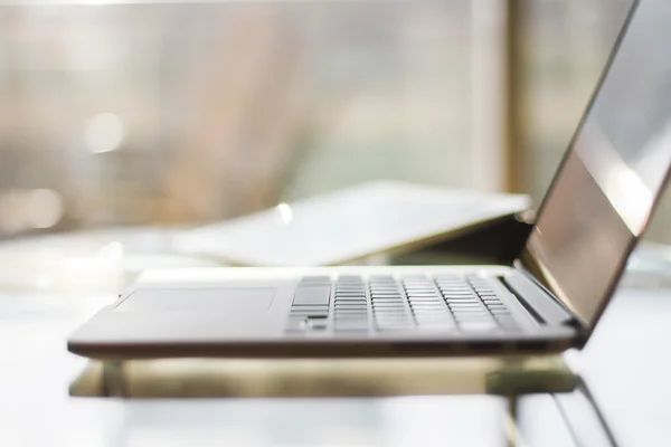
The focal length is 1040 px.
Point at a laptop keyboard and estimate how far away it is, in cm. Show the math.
Pixel: (398, 304)
Edges: (293, 304), (506, 306)
Apparent size = √((506 - 293)² + (306 - 304)²) = 213 px
Real size ≈ 9.9 cm
Distance from the camera = focal length · real size / apparent size = 1040 · 9.9 / 213 = 48.3 cm
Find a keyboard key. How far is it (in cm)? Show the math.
Pixel: (478, 325)
Edges: (459, 325), (495, 325)
Apparent size = 495 - 459 = 36 px
Real size ≈ 1.6 cm
Distance from the camera = focal length · real size / apparent size = 1040 · 1.6 / 36 = 46.2 cm
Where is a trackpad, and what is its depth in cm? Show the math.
Pixel: (201, 301)
Edges: (114, 308), (272, 300)
Apparent size = √((272 - 114)² + (308 - 300)²) = 158 px
Real size ≈ 7.7 cm
Distance from the camera = focal length · real size / apparent size = 1040 · 7.7 / 158 = 50.7 cm
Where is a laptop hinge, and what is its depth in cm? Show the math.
Pixel: (539, 298)
Edges: (506, 275), (580, 327)
Apparent size = √((580 - 506)² + (327 - 275)²) = 90 px
Real size ≈ 4.4 cm
Distance from the camera = focal length · real size / apparent size = 1040 · 4.4 / 90 = 50.8 cm
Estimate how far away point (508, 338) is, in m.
0.432
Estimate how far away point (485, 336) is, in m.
0.434
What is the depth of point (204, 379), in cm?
46.8
